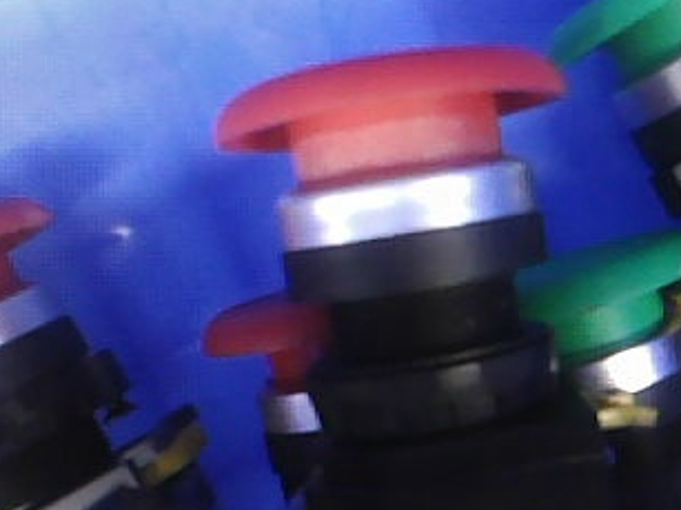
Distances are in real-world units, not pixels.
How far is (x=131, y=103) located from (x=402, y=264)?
74mm

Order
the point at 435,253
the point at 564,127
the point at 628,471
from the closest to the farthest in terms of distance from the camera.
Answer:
1. the point at 435,253
2. the point at 628,471
3. the point at 564,127

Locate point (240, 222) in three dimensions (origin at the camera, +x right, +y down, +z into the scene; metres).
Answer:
(-0.015, -0.005, 0.169)

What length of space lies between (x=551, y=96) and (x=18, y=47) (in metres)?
0.09

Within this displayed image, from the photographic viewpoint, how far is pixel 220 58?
0.17 meters

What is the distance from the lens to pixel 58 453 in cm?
14.6

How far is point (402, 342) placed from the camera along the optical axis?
113mm

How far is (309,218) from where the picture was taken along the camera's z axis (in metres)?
0.11

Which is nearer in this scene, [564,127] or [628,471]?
[628,471]

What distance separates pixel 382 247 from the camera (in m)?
0.11

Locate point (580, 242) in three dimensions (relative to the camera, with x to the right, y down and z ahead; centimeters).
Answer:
(3.6, -0.2, 16.3)

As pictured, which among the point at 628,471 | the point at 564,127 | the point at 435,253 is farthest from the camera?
the point at 564,127

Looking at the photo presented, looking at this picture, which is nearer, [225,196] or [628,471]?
[628,471]

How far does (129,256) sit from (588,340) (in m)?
0.07

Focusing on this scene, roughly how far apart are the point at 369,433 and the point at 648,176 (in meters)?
0.07

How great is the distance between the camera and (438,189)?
110 mm

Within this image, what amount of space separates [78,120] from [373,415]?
0.08 meters

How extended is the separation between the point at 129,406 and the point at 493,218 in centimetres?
6.6

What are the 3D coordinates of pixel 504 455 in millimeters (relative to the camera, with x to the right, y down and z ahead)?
(17, 21, 109)

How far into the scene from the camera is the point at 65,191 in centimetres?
17.0

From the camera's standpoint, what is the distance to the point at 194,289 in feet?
0.55

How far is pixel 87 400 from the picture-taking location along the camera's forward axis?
0.15m

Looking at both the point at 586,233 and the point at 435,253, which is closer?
the point at 435,253
